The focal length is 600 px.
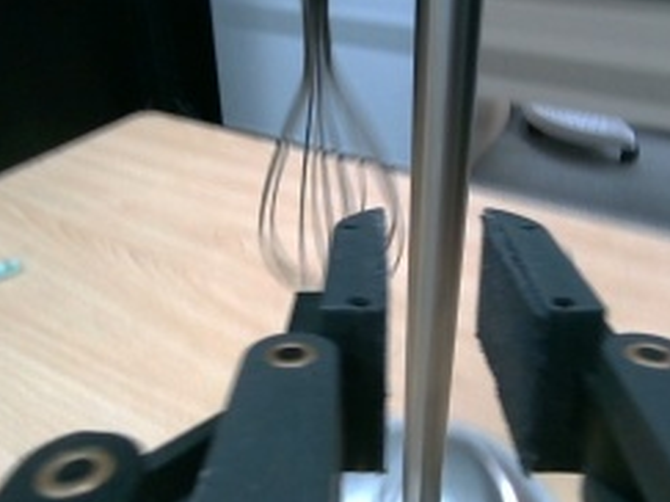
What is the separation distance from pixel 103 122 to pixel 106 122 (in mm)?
11

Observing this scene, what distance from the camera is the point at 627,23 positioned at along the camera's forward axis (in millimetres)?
1227

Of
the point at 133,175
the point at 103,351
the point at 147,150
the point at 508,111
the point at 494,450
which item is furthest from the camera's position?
the point at 508,111

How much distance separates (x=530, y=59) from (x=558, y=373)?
57.74 inches

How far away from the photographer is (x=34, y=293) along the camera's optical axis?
48.9cm

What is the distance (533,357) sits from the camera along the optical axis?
3.01 inches

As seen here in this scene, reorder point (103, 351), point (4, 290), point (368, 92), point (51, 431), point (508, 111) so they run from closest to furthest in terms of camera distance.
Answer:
point (51, 431), point (103, 351), point (4, 290), point (368, 92), point (508, 111)

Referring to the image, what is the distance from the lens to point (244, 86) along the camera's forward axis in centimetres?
187.8

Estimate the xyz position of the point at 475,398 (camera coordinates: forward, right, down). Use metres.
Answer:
(0.374, 0.089, 0.092)

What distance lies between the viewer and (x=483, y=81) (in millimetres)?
1486

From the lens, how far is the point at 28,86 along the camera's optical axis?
1524 millimetres

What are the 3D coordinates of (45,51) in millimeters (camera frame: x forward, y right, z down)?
(1519, -716, -499)

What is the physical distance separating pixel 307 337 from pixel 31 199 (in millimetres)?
618

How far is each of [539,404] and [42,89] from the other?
171.8cm

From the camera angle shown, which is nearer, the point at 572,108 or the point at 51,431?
the point at 51,431

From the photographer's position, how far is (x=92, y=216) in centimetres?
58.1

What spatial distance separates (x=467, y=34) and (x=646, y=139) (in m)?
2.052

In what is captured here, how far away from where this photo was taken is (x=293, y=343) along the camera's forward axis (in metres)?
0.073

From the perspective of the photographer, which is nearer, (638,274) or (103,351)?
(103,351)

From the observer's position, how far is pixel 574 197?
1.645m

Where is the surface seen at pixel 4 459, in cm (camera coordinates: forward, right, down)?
(36.4, -18.8, 11.9)

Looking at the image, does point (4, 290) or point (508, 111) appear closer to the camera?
point (4, 290)

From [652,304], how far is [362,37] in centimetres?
128.8
